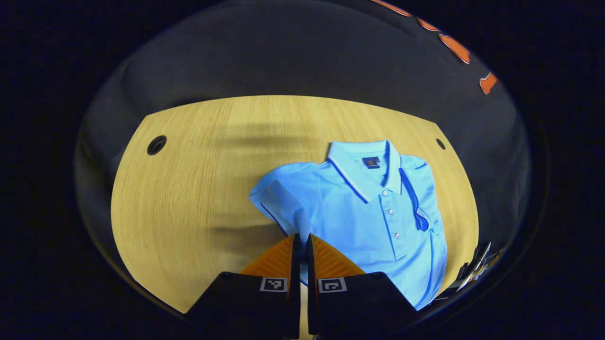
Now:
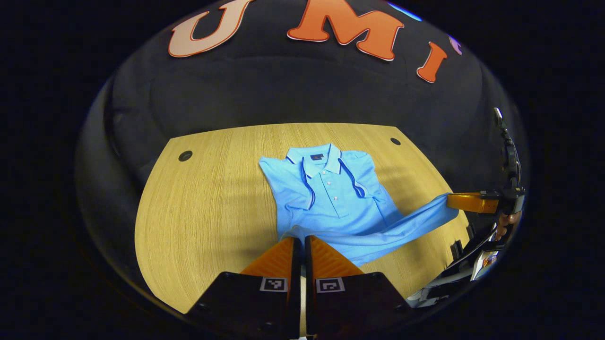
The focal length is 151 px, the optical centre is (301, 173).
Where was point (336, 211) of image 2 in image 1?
[394, 253]
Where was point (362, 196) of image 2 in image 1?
[422, 229]
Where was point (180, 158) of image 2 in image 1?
[150, 149]
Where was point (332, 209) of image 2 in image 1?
[391, 252]
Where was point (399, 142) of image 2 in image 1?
[443, 146]
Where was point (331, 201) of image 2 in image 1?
[391, 240]
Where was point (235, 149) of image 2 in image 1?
[233, 136]
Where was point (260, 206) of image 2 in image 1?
hidden
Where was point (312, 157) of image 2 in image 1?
[365, 161]
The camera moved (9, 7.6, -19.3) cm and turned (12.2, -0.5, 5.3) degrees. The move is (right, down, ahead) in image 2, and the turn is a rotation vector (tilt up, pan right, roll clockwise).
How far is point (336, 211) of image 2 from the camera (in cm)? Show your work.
Same point in image 1: (394, 253)
Lens distortion: too large to triangulate
Depth by eye ≈ 33.1 cm
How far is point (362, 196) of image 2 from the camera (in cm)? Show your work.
Same point in image 1: (422, 229)
Lens distortion: too large to triangulate
Depth by eye ≈ 35.9 cm
